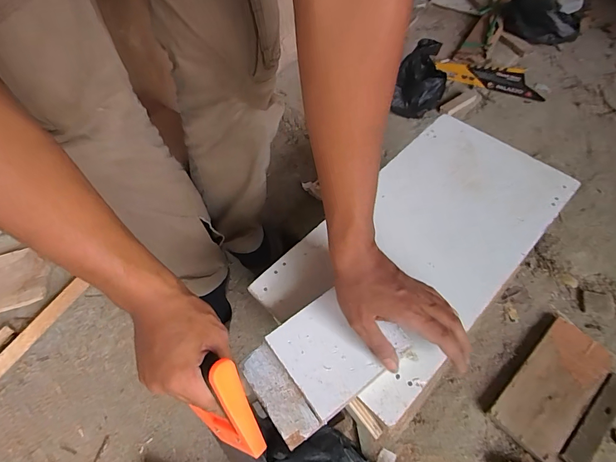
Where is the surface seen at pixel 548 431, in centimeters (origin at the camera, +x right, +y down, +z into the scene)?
(36.8, 30.8, 57.5)

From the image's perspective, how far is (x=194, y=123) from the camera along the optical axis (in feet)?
1.575

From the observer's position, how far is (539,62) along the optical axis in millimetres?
1025

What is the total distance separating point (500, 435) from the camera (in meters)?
0.593

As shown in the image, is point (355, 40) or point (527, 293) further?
point (527, 293)

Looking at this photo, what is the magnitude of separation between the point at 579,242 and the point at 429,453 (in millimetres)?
499

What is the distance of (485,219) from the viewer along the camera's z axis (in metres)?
0.510

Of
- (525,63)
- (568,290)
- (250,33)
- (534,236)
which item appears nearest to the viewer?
(250,33)

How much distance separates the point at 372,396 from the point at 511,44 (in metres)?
1.136

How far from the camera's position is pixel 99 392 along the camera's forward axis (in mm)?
651

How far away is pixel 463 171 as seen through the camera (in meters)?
0.556

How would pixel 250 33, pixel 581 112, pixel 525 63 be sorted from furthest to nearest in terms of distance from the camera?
pixel 525 63, pixel 581 112, pixel 250 33

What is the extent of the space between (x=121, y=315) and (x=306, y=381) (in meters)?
0.515

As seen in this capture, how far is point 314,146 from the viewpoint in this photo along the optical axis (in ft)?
1.003

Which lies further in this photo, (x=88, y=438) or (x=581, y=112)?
(x=581, y=112)

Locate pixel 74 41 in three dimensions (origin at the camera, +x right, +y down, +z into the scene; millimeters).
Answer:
(-223, -180, 342)

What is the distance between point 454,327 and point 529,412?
14.38 inches

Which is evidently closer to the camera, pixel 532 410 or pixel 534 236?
pixel 534 236

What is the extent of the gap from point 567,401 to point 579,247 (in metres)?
0.296

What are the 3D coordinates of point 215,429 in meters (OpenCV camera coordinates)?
(-0.093, 0.198, 0.365)

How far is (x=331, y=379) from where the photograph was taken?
0.373 meters

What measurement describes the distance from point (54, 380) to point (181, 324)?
54.0 cm

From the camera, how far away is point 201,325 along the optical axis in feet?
1.055
